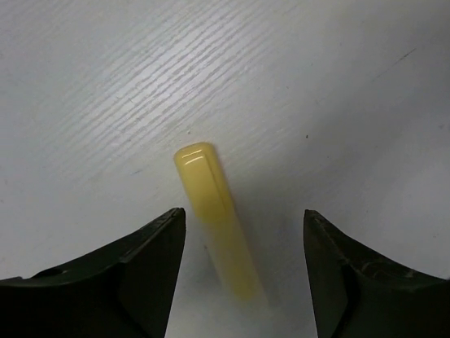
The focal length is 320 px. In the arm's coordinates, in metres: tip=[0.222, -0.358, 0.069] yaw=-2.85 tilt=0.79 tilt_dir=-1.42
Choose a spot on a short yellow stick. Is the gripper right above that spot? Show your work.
Short yellow stick: pixel (216, 218)
Spot straight below the gripper: (235, 199)
Error right in the image ≈ -0.012 m
Error up in the image ≈ -0.009 m
Image right, in the arm's axes = (cos(yaw), sin(yaw)) = (cos(-2.85), sin(-2.85)) = (-0.958, -0.287)
Image up, in the arm's axes = (-sin(yaw), cos(yaw)) = (0.287, -0.958)
Move = error right * image right + error up * image up = -0.012 * (-0.958, -0.287) + (-0.009) * (0.287, -0.958) = (0.009, 0.012) m
Target = tip + move = (0.222, -0.358) + (0.009, 0.012) = (0.231, -0.346) m
Length of the move = sqrt(0.009^2 + 0.012^2) = 0.015 m
Lined up (within 0.02 m)? 0.015 < 0.02, so yes
